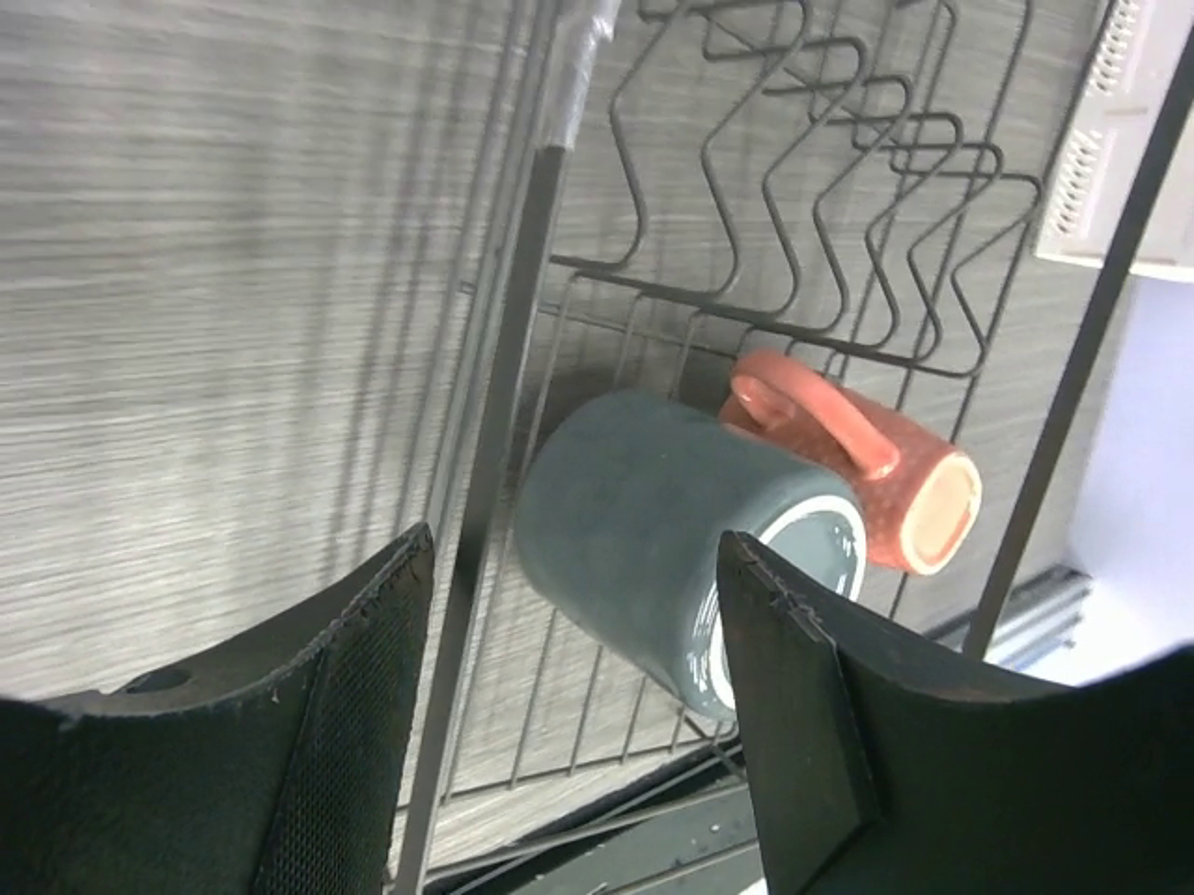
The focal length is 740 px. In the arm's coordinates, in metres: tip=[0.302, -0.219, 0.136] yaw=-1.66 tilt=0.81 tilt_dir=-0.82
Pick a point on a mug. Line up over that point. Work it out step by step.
Mug: at (644, 541)
Going straight down, the gripper lands at: (375, 416)
Error right in the image ~ 0.045 m
Error up in the image ~ -0.025 m
Image right, in the arm's axes = (cos(yaw), sin(yaw)) = (cos(-1.66), sin(-1.66)) = (-0.089, -0.996)
Image up, in the arm's axes = (-sin(yaw), cos(yaw)) = (0.996, -0.089)
Move = error right * image right + error up * image up = 0.045 * (-0.089, -0.996) + (-0.025) * (0.996, -0.089) = (-0.029, -0.043) m
Goal = tip + move = (0.302, -0.219) + (-0.029, -0.043) = (0.273, -0.262) m
Distance to move = sqrt((-0.029)**2 + (-0.043)**2) = 0.052 m
Already lined up (within 0.02 m)? 0.052 >= 0.02, so no
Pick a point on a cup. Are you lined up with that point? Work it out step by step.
Cup: at (877, 468)
Going straight down, the gripper lands at: (375, 416)
Error right in the image ~ 0.134 m
Error up in the image ~ -0.017 m
Image right, in the arm's axes = (cos(yaw), sin(yaw)) = (cos(-1.66), sin(-1.66)) = (-0.089, -0.996)
Image up, in the arm's axes = (-sin(yaw), cos(yaw)) = (0.996, -0.089)
Move = error right * image right + error up * image up = 0.134 * (-0.089, -0.996) + (-0.017) * (0.996, -0.089) = (-0.029, -0.132) m
Goal = tip + move = (0.302, -0.219) + (-0.029, -0.132) = (0.273, -0.351) m
Distance to move = sqrt((-0.029)**2 + (-0.132)**2) = 0.135 m
Lined up (within 0.02 m)? 0.135 >= 0.02, so no
